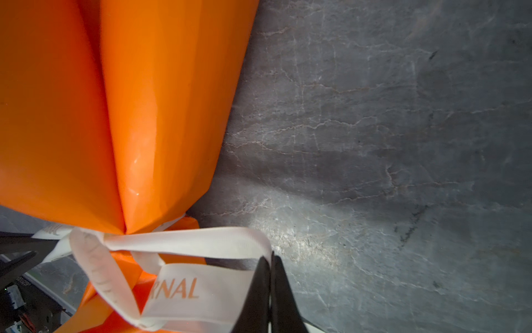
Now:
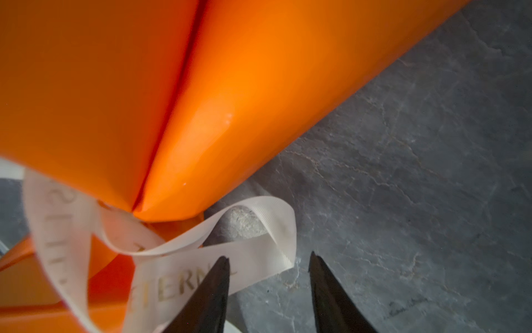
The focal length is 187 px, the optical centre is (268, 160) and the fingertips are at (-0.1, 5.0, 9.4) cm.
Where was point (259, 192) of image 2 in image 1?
[235, 190]
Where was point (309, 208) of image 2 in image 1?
[276, 180]
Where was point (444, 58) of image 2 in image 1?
[304, 8]
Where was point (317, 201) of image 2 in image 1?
[278, 171]
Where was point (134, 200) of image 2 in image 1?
[122, 224]
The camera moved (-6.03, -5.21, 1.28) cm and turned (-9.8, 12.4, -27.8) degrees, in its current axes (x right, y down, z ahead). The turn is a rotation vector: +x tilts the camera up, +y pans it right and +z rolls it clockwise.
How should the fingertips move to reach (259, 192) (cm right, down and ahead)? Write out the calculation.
Same point in image 1: (235, 190)
Lens distortion: small
Corrected for the turn = (235, 190) rotated by (9.8, -12.4, 27.8) degrees = (189, 130)
Disparity in x = 189 − 259 = -70 px
Pixels from centre = 189 − 268 = -79 px
Depth = (focal length × move right − pixels from centre × move ahead) / disparity = (187 × (-6.03) − (-79) × 1.28) / (-70) = (-1127.61 − (-101.12)) / (-70) = -1026.49 / (-70) = 14.7 cm
Right of the camera = (x − centre x) × depth / focal length = (259 − 268) × 14.7 / 187 = -0.7 cm
Down from the camera = (y − centre y) × depth / focal length = (192 − 160) × 14.7 / 187 = 2.5 cm
From the fingertips = (right, down, depth) − fingertips = (-0.7, 2.5, 14.7) − (-0.1, 5.0, 9.4) = (-0.6, -2.5, 5.3) cm
If I closed now, would that point be between the fingertips? no
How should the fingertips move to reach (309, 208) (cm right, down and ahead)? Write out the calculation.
Same point in image 1: (276, 180)
Lens distortion: small
Corrected for the turn = (276, 180) rotated by (9.8, -12.4, 27.8) degrees = (234, 141)
Disparity in x = 234 − 309 = -75 px
Pixels from centre = 234 − 268 = -34 px
Depth = (focal length × move right − pixels from centre × move ahead) / disparity = (187 × (-6.03) − (-34) × 1.28) / (-75) = (-1127.61 − (-43.52)) / (-75) = -1084.09 / (-75) = 14.5 cm
Right of the camera ≈ 3.2 cm
Down from the camera ≈ 3.5 cm
From the fingertips = (right, down, depth) − fingertips = (3.2, 3.5, 14.5) − (-0.1, 5.0, 9.4) = (3.3, -1.5, 5.1) cm
If I closed now, would that point be between the fingertips? no
